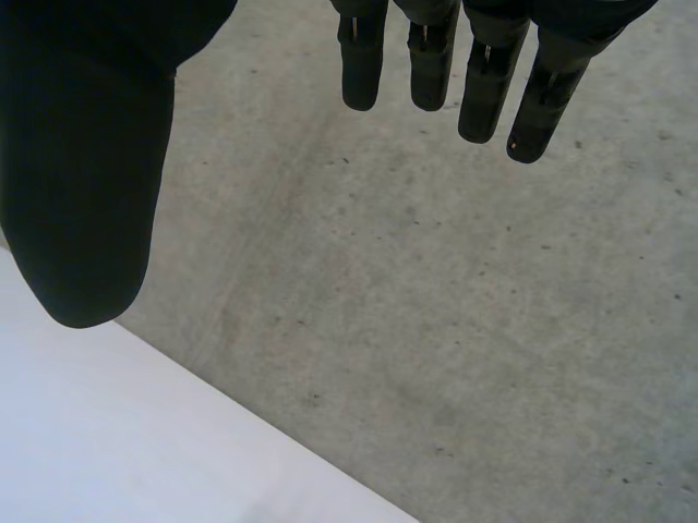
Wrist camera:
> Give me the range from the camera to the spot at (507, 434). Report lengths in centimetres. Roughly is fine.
around 62 centimetres
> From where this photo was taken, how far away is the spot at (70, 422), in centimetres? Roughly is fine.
around 47 centimetres
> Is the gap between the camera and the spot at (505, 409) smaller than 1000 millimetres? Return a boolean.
true
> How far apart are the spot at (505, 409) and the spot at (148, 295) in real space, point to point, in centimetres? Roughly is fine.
around 60 centimetres
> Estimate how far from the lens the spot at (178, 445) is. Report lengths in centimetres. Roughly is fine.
around 52 centimetres
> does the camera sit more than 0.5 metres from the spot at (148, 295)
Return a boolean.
true
